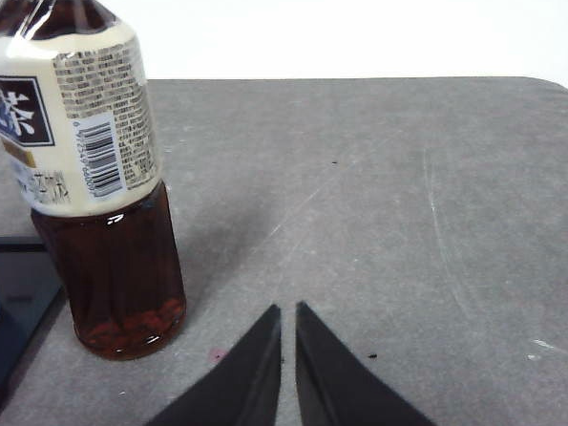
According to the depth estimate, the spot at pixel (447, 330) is 26 cm from the camera.
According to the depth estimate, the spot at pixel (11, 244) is 33 cm from the camera.
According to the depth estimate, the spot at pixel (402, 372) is 24 cm from the camera.
